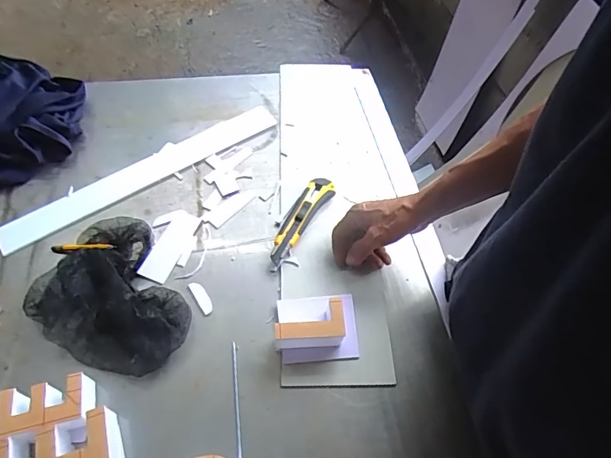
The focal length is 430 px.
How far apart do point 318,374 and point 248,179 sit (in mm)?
319

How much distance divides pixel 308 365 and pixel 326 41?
209.7 centimetres

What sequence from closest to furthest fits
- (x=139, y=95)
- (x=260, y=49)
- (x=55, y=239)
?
(x=55, y=239)
(x=139, y=95)
(x=260, y=49)

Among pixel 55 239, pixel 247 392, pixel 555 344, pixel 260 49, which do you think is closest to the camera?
pixel 555 344

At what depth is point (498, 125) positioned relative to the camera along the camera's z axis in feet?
4.514

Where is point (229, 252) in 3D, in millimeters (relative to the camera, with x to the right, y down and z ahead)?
(-108, 33, 608)

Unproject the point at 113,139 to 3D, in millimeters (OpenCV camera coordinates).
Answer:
(-325, -152, 721)

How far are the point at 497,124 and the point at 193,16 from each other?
5.468 feet

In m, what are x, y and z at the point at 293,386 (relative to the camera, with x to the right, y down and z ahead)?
(-0.015, 0.186, 0.513)

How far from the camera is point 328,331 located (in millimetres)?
504

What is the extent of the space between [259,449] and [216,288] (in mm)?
204

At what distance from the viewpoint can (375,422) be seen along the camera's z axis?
1.635ft

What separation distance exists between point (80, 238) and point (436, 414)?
52.0cm

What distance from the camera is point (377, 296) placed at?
1.902 ft

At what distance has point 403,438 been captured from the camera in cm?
48.8

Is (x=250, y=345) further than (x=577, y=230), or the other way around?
(x=250, y=345)

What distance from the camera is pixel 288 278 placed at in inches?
23.09

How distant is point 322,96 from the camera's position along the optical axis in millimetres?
804

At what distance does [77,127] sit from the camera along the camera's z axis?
697 millimetres

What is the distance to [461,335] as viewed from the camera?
392 millimetres

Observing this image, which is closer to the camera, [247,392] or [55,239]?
[247,392]

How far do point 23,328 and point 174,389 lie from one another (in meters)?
0.208
